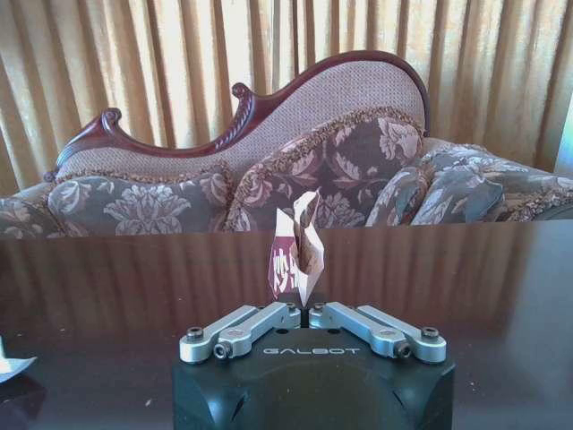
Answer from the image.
**Question:** Find which of the surface at (55, 97) and the surface at (118, 290) lies farther from the camera. Use a full sentence.
**Answer:** Of the surface at (55, 97) and the surface at (118, 290), the one with the larger depth is the surface at (55, 97).

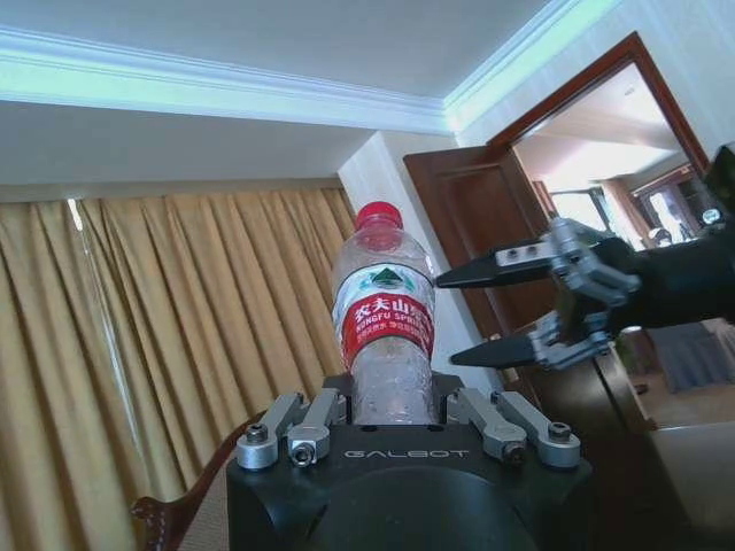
**Question:** Find which of the surface at (438, 145) and the surface at (187, 326) lies farther from the camera. Use a full sentence.
**Answer:** Of the surface at (438, 145) and the surface at (187, 326), the one with the larger depth is the surface at (438, 145).

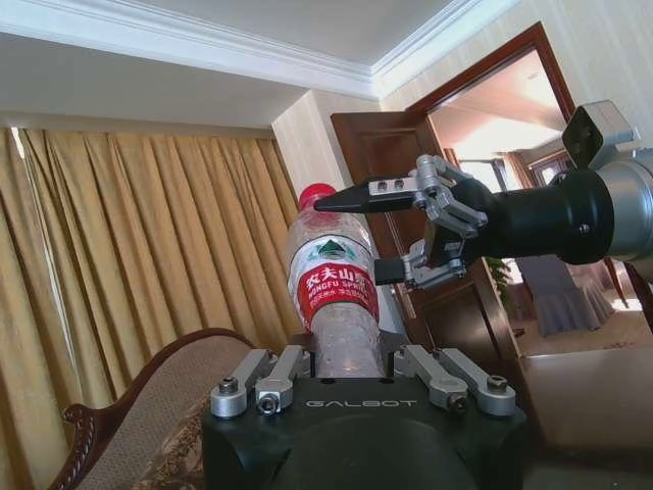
**Question:** Find which of the surface at (260, 211) and the surface at (53, 378) lies farther from the camera. Use a full sentence.
**Answer:** Of the surface at (260, 211) and the surface at (53, 378), the one with the larger depth is the surface at (260, 211).

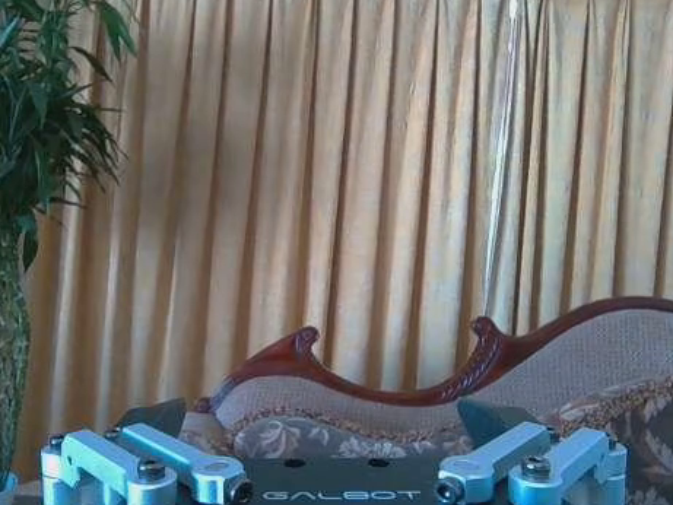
**Question:** Find which of the surface at (545, 149) and the surface at (586, 415) lies farther from the camera. Use a full sentence.
**Answer:** Of the surface at (545, 149) and the surface at (586, 415), the one with the larger depth is the surface at (545, 149).

